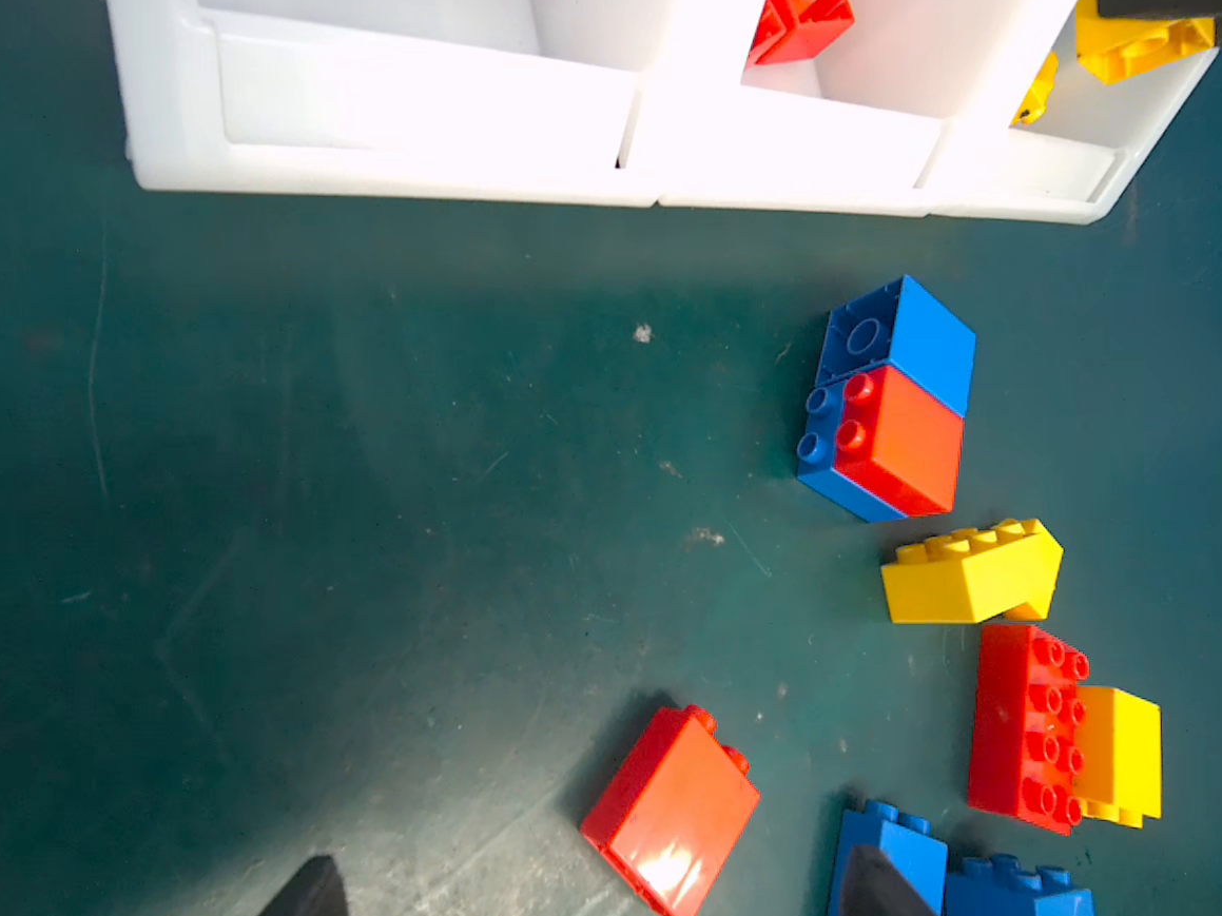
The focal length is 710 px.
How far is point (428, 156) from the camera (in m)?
0.150
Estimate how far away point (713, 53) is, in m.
0.168
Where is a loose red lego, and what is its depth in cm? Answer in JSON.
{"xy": [671, 811], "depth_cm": 18.0}
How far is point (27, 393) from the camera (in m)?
0.139
